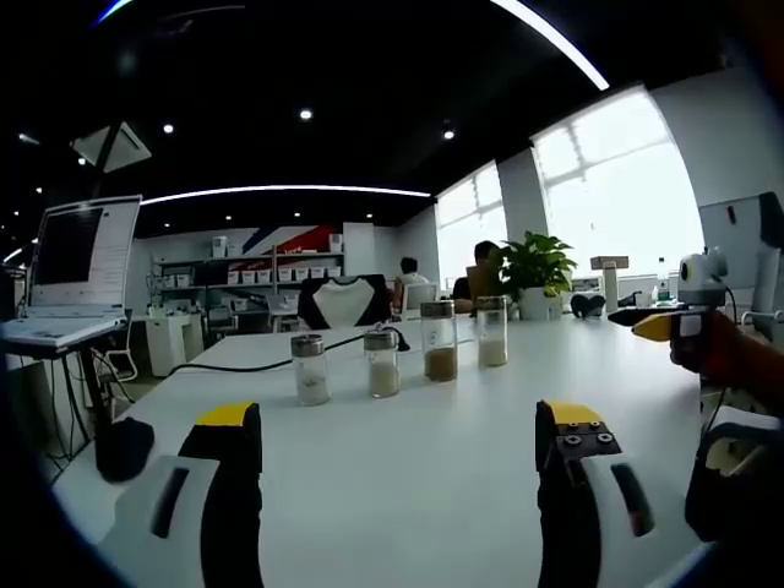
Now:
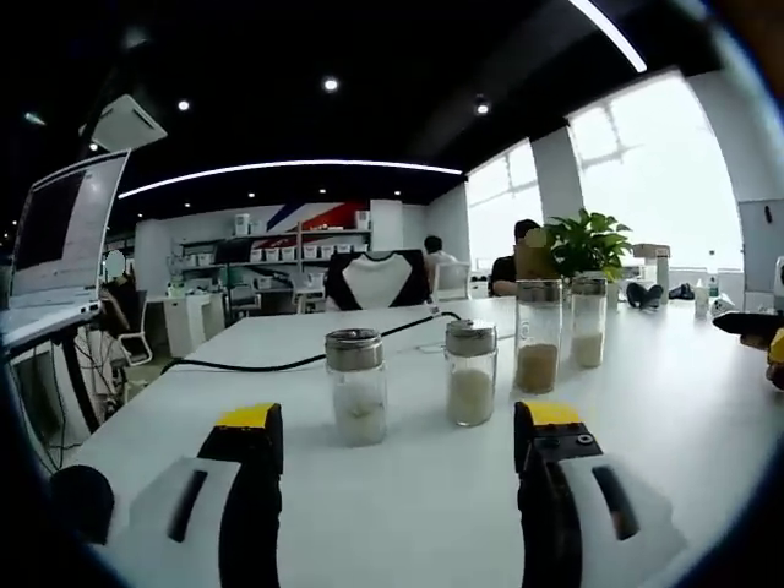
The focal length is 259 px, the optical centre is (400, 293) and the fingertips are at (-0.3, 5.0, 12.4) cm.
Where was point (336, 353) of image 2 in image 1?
[299, 347]
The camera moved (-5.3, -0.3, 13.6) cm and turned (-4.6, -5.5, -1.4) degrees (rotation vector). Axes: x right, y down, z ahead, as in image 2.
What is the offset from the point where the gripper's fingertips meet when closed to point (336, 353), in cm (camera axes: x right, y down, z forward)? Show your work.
In image 1: (299, 347)
Lens distortion: too large to triangulate
Depth ≈ 17.4 cm
Right of the camera ≈ -4.5 cm
Down from the camera ≈ 4.2 cm
Offset = (right, down, depth) - fingertips = (-4.5, 4.2, 17.4) - (-0.3, 5.0, 12.4) = (-4.2, -0.8, 5.0) cm
Between the fingers? no
